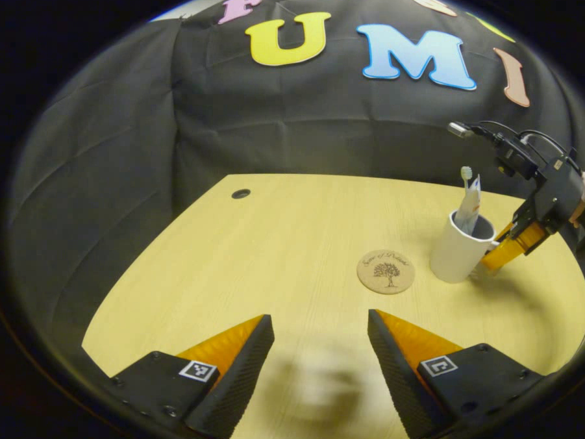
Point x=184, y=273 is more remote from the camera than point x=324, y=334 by 0.125 m.
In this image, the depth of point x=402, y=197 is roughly 0.512 m.
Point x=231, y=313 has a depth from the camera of 0.290 m.
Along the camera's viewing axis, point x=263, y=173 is 0.833 m out.
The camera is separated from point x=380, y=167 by 0.659 m.
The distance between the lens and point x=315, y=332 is 0.250 m.
